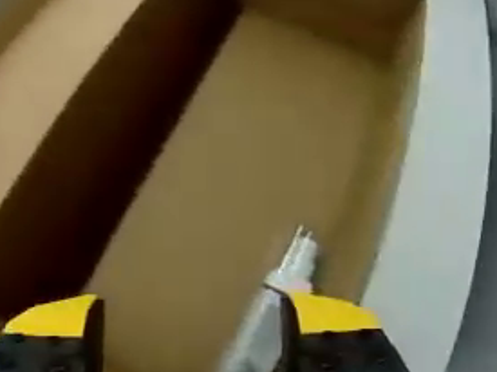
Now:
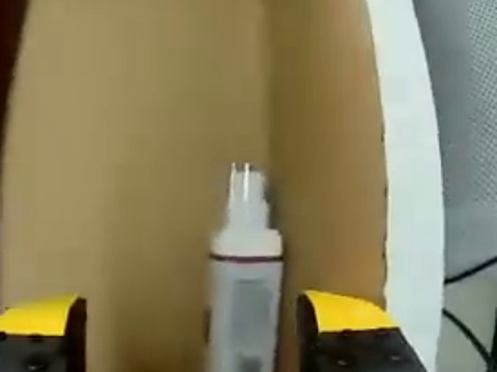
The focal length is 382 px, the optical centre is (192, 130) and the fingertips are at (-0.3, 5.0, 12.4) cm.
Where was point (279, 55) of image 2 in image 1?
[359, 168]
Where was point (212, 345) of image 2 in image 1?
[232, 345]
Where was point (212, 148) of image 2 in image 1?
[289, 218]
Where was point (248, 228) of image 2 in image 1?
[293, 274]
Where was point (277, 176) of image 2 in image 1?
[328, 251]
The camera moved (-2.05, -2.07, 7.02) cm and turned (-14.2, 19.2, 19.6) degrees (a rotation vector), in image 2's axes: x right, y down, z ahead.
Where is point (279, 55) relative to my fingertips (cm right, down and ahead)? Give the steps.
Match in image 1: (359, 168)
Lens distortion: too large to triangulate
Estimated depth ≈ 17.7 cm
Right of the camera = (x - centre x) · depth / focal length = (279 - 192) · 17.7 / 382 = 4.0 cm
Down from the camera = (y - centre y) · depth / focal length = (55 - 130) · 17.7 / 382 = -3.5 cm
Offset = (right, down, depth) - fingertips = (4.0, -3.5, 17.7) - (-0.3, 5.0, 12.4) = (4.3, -8.5, 5.3) cm
If I closed now, would that point be between the fingertips? no
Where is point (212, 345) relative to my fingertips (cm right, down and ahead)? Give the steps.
Match in image 1: (232, 345)
Lens distortion: significant, but it mostly cancels in the depth
Without the rotation = (232, 345) rotated by (14.2, -19.2, -19.6) degrees = (155, 232)
Parallax in y = 232 - 345 = -113 px
Pixels from centre = 232 - 130 = 102 px
Depth = (focal length · move down - pixels from centre · move ahead) / parallax = (382 · (-2.07) - 102 · 7.02) / (-113) = (-790.74 - 716.04) / (-113) = -1506.78 / (-113) = 13.3 cm
Right of the camera ≈ 0.8 cm
Down from the camera ≈ 8.4 cm
Offset = (right, down, depth) - fingertips = (0.8, 8.4, 13.3) - (-0.3, 5.0, 12.4) = (1.1, 3.4, 0.9) cm
If I closed now, would that point be between the fingertips? no
